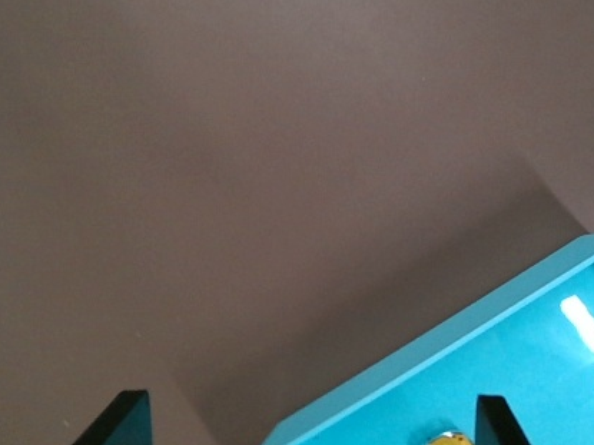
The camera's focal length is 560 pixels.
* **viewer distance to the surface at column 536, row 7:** 16.2 inches
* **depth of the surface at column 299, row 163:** 17.5 inches
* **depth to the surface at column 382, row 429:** 17.3 inches
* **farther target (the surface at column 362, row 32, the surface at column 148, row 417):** the surface at column 362, row 32
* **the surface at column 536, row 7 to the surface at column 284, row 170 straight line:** 9.3 inches
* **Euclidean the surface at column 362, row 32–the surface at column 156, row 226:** 9.0 inches
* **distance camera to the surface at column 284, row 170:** 17.5 inches
